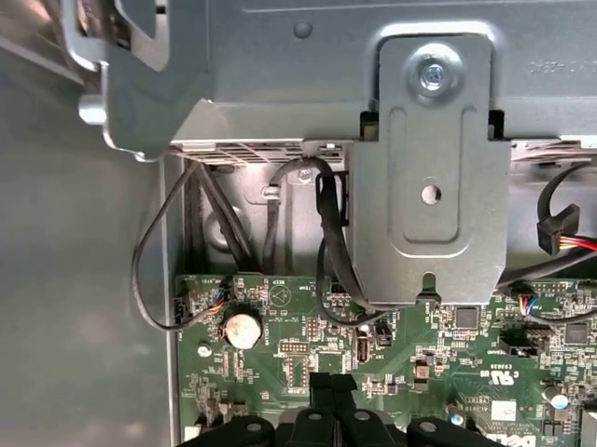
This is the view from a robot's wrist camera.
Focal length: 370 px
**Question:** What's the span of the grey metal bracket at column 427, row 193 along its longest direction?
A) 7.3 centimetres
B) 34.2 centimetres
C) 15.8 centimetres
**Answer:** A

**Question:** For the grey metal bracket at column 427, row 193, is its width over 8 centimetres?
A) Yes
B) No
**Answer:** B

